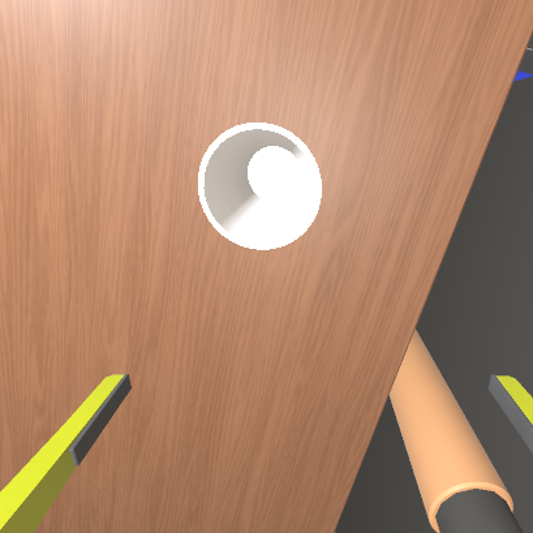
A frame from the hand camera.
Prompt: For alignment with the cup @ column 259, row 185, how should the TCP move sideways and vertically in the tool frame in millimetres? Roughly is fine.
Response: 38 millimetres to the left / 19 millimetres up

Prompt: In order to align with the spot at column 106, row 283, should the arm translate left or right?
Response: left

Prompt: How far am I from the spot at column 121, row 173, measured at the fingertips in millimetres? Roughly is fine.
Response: ~269 millimetres

